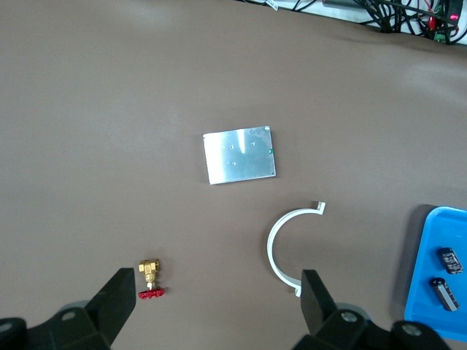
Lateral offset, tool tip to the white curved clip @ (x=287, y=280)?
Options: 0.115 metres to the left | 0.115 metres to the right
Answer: 0.115 metres to the right
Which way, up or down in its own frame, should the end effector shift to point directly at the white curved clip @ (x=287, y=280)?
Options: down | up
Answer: down
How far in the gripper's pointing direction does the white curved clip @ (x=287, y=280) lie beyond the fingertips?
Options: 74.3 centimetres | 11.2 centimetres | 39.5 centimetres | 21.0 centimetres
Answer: 39.5 centimetres
